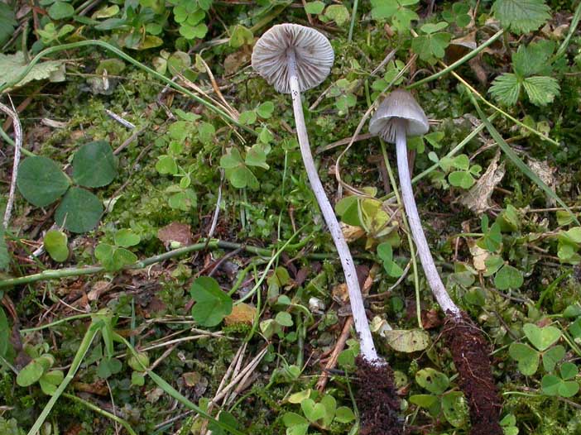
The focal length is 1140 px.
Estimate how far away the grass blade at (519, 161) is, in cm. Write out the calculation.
Edges: (468, 93), (578, 222)
Actual span ≈ 6.4 cm
Apparent span = √((578 − 468)² + (222 − 93)²) = 170 px
Depth = focal length × actual span / apparent span = 1140 × 6.4 / 170 = 42.9 cm
